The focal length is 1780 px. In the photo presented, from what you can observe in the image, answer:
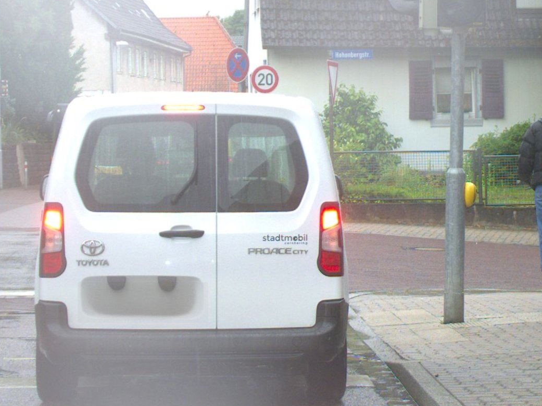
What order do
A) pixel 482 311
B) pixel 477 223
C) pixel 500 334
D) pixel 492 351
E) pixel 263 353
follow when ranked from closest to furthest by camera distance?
pixel 263 353 → pixel 492 351 → pixel 500 334 → pixel 482 311 → pixel 477 223

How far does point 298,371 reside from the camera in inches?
394

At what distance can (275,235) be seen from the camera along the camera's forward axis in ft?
31.9

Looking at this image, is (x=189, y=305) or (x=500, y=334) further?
(x=500, y=334)

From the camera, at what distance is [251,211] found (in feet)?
32.1

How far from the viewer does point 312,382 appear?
32.5 feet

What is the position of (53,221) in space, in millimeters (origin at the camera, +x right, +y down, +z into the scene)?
(-1190, 98, 9766)

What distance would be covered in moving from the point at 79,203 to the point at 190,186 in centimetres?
61

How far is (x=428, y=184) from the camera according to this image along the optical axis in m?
32.5

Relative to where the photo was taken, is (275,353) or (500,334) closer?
(275,353)

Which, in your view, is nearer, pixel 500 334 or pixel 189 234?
pixel 189 234

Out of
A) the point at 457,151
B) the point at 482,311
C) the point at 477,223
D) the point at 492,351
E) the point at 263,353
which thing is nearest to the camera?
the point at 263,353

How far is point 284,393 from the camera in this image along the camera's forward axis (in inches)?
384

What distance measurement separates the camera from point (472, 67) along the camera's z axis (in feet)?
127

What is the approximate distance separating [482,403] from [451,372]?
1268 mm

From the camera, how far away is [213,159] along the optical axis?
9743 mm

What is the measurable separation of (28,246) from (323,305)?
164 centimetres

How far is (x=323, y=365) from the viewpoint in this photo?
973 centimetres

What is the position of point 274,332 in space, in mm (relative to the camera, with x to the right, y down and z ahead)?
(20, 706, 9753)

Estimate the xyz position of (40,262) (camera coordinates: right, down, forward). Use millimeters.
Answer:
(-1253, 324, 9717)

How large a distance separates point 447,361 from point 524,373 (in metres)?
1.08

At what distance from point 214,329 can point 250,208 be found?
688 millimetres

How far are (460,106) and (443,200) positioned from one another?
411 inches
